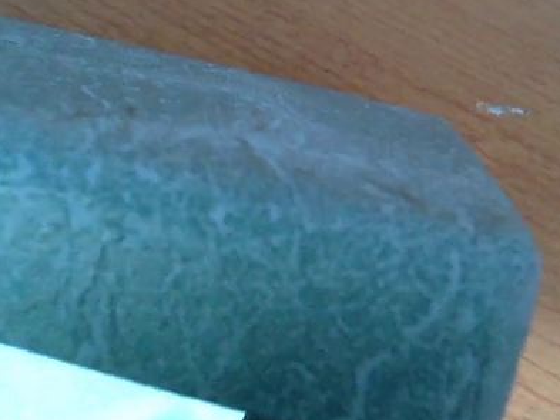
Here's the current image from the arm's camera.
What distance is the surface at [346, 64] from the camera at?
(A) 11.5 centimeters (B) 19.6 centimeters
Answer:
(A) 11.5 centimeters
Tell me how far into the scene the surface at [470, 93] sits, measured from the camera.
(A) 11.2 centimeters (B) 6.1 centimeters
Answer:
(A) 11.2 centimeters
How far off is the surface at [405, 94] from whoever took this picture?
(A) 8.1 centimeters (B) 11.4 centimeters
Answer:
(B) 11.4 centimeters
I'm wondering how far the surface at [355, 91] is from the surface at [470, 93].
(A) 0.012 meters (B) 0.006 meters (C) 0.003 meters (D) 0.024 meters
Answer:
(D) 0.024 meters
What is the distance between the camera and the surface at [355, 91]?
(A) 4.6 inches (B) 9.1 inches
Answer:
(A) 4.6 inches
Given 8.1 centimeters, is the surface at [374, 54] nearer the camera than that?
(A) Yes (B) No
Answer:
(B) No
